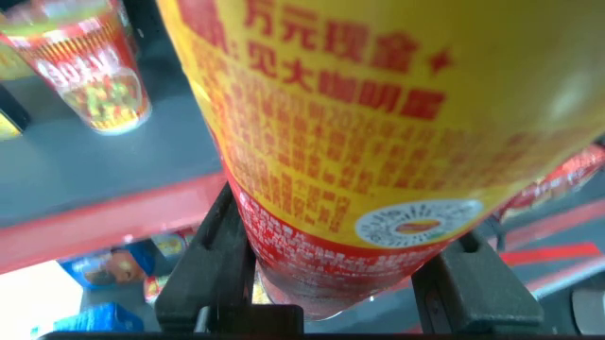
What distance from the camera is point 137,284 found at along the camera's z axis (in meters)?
0.615

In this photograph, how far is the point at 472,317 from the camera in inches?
2.59

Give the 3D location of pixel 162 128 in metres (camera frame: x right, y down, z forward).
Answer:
(-0.143, -0.047, 0.316)

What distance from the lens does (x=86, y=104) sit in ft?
0.926

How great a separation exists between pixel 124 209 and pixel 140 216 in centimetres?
1.6

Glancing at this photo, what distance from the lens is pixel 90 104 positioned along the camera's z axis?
283 millimetres

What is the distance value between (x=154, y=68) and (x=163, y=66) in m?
0.011

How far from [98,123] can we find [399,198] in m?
0.337

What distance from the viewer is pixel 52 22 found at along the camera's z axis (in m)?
0.245

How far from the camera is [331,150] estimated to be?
0.041m

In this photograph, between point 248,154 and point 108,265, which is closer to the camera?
point 248,154

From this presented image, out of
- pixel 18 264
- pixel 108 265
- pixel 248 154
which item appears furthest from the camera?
pixel 108 265

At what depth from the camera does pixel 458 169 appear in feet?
0.134

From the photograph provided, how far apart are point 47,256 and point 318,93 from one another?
1.126 ft

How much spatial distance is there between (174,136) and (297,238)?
11.08 inches

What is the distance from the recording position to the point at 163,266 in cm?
61.7

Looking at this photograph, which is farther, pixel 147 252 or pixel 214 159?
pixel 147 252

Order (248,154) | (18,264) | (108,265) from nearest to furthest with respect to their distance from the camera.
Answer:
(248,154) → (18,264) → (108,265)

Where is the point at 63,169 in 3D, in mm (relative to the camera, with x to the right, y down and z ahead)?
(-220, -4, 282)

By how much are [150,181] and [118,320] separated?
0.373 m

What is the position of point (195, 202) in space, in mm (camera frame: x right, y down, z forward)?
(-99, 26, 287)

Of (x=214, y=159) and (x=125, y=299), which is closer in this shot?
(x=214, y=159)

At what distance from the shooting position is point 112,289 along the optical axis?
0.613 metres
